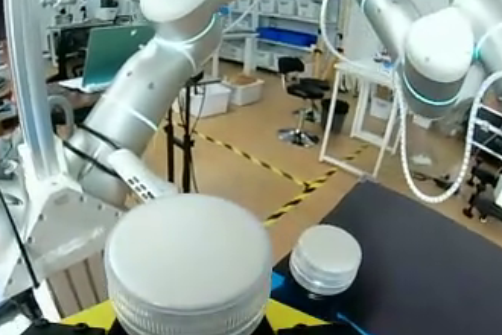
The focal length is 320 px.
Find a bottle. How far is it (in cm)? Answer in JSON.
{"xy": [326, 255], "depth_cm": 16.4}
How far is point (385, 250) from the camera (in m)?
0.45
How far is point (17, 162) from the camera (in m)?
0.43
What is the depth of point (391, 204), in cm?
55.3
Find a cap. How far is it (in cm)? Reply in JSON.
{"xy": [187, 255], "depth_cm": 7.7}
